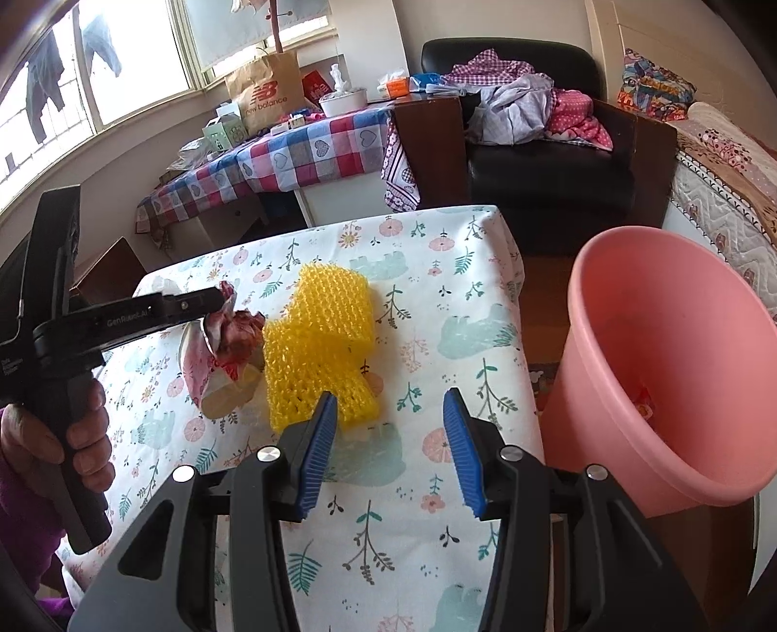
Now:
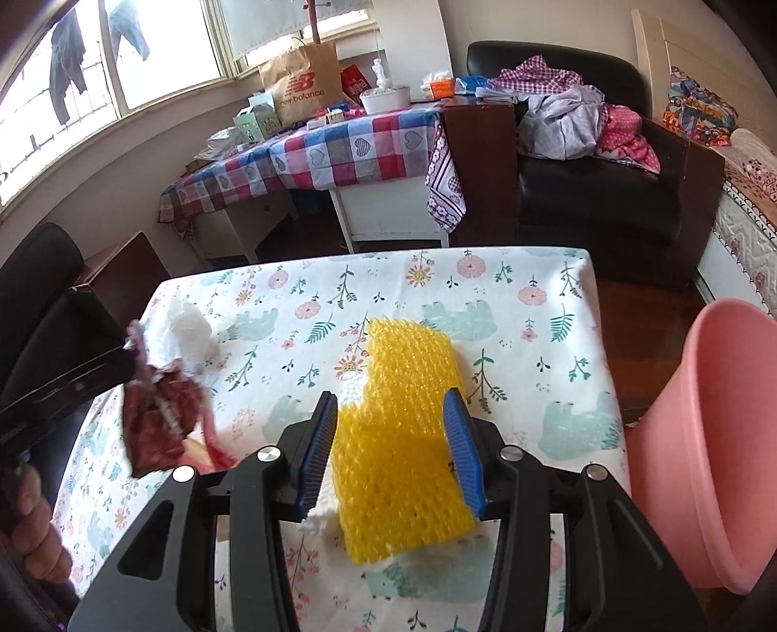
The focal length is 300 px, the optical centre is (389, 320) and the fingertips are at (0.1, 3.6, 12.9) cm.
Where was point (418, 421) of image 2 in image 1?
[327, 323]
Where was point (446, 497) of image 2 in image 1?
[351, 383]
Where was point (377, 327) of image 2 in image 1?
[305, 269]
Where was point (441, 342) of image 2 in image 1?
[355, 277]
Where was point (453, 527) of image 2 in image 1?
[358, 408]
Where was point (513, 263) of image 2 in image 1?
[426, 221]
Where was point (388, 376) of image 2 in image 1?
[308, 297]
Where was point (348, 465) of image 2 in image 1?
[275, 357]
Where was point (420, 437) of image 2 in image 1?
[327, 333]
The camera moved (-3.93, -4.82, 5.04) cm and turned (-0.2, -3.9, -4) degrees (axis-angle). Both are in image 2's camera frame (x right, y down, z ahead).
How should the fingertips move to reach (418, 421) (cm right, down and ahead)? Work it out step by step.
Match in image 1: (327, 323)
Lens distortion: small
Corrected for the turn = (327, 323) rotated by (0.2, 3.9, 4) degrees = (348, 318)
Shift in y = 318 - 421 = -103 px
Pixels from centre = 318 - 320 = -2 px
Depth = (focal length * move down - pixels from centre * move ahead) / shift = (300 * (-4.82) - (-2) * 5.04) / (-103) = (-1446 - (-10.08)) / (-103) = -1435.92 / (-103) = 13.9 cm
Right of the camera: about 1.4 cm
Down from the camera: about 4.9 cm
From the fingertips = (right, down, depth) - fingertips = (1.4, 4.9, 13.9) - (0.1, 3.6, 12.9) = (1.3, 1.3, 1.0) cm
Between the fingers? maybe
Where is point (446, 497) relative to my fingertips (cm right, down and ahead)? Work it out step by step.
Match in image 1: (351, 383)
Lens distortion: too large to triangulate
Depth: about 12.1 cm
Right of the camera: about 2.7 cm
Down from the camera: about 8.2 cm
From the fingertips = (right, down, depth) - fingertips = (2.7, 8.2, 12.1) - (0.1, 3.6, 12.9) = (2.6, 4.6, -0.8) cm
Between the fingers? no
